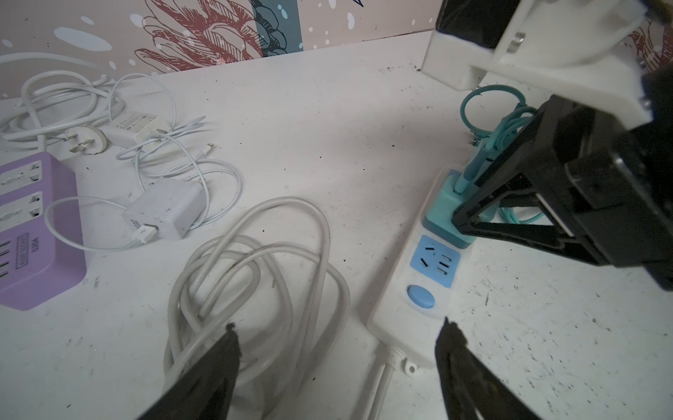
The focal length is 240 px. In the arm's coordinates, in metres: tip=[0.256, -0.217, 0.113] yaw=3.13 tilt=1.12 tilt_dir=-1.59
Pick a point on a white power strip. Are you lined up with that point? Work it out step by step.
White power strip: at (405, 324)
Where the gripper would land if lowered straight down: (329, 368)
Error right in the image ≈ 0.054 m
Error up in the image ≈ 0.023 m
Image right, in the arm's axes = (cos(yaw), sin(yaw)) = (cos(3.13), sin(3.13)) = (-1.000, 0.012)
Image up, in the arm's axes = (-sin(yaw), cos(yaw)) = (-0.012, -1.000)
Move = error right * image right + error up * image up = 0.054 * (-1.000, 0.012) + 0.023 * (-0.012, -1.000) = (-0.054, -0.022) m
New position = tip + move = (0.256, -0.217) + (-0.054, -0.022) = (0.202, -0.239) m
Length of the move = sqrt((-0.054)^2 + (-0.022)^2) = 0.058 m
Lined up (within 0.02 m)? 0.058 >= 0.02, so no
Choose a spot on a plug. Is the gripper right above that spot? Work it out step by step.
Plug: at (87, 140)
Where the gripper would land if lowered straight down: (329, 368)
Error right in the image ≈ -0.296 m
Error up in the image ≈ 0.220 m
Image right, in the arm's axes = (cos(yaw), sin(yaw)) = (cos(3.13), sin(3.13)) = (-1.000, 0.012)
Image up, in the arm's axes = (-sin(yaw), cos(yaw)) = (-0.012, -1.000)
Move = error right * image right + error up * image up = -0.296 * (-1.000, 0.012) + 0.220 * (-0.012, -1.000) = (0.293, -0.224) m
New position = tip + move = (0.256, -0.217) + (0.293, -0.224) = (0.549, -0.441) m
Length of the move = sqrt(0.293^2 + (-0.224)^2) = 0.369 m
Lined up (within 0.02 m)? 0.369 >= 0.02, so no
